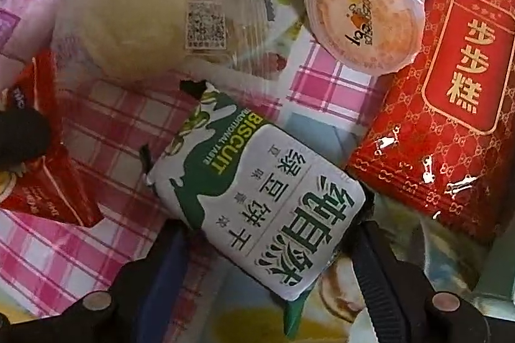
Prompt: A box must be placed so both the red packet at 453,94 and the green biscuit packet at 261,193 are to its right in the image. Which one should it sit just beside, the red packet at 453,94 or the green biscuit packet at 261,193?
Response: The green biscuit packet.

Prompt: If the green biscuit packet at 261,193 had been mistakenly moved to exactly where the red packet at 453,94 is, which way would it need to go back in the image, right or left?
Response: Left.

